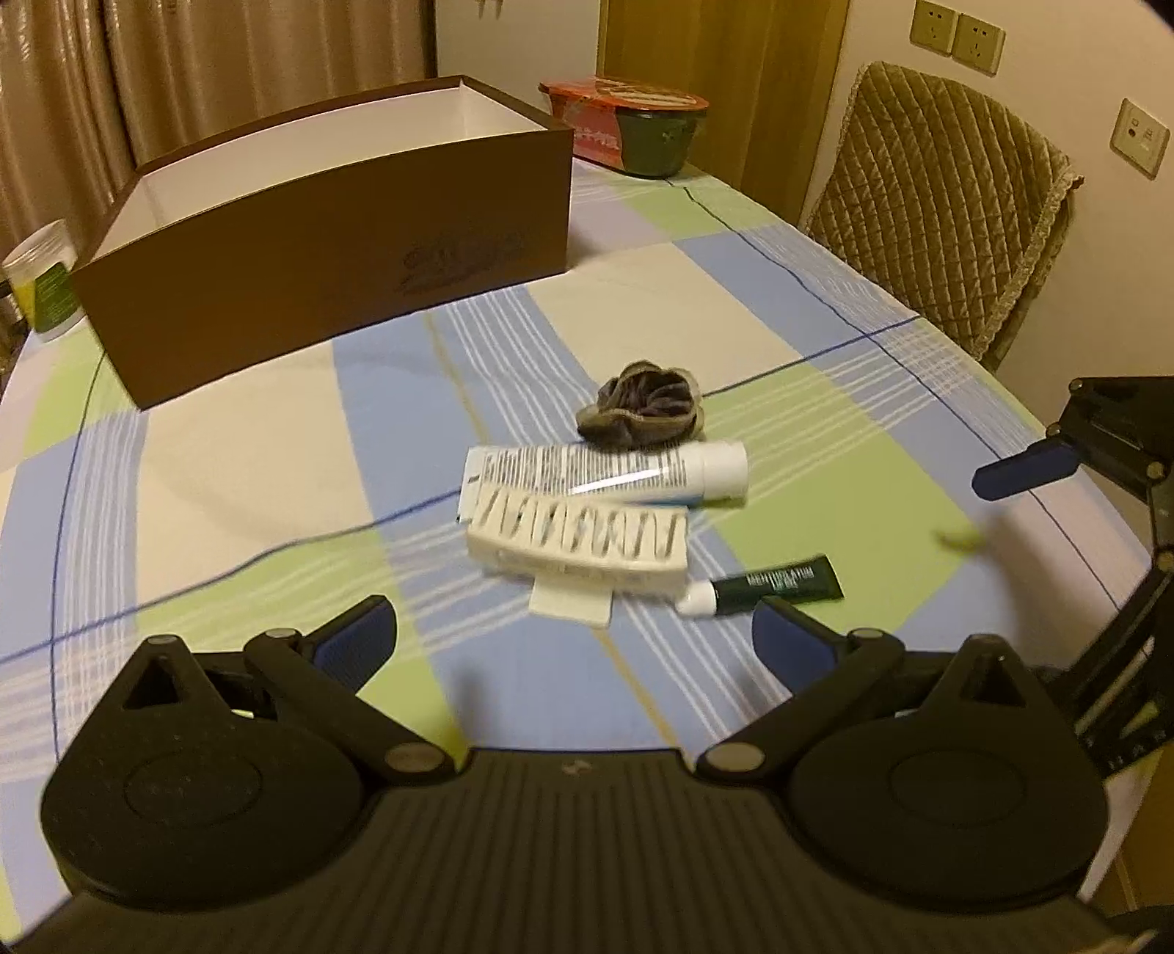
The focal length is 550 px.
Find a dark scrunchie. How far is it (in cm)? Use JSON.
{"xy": [643, 404], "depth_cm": 26.1}
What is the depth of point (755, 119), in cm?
75.0
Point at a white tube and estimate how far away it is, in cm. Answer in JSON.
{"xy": [610, 474], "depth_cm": 25.5}
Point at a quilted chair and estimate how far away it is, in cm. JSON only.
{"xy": [947, 213], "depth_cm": 62.8}
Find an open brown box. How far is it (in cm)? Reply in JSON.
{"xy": [331, 257], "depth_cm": 30.0}
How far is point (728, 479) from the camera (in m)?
0.251
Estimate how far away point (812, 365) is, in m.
0.345
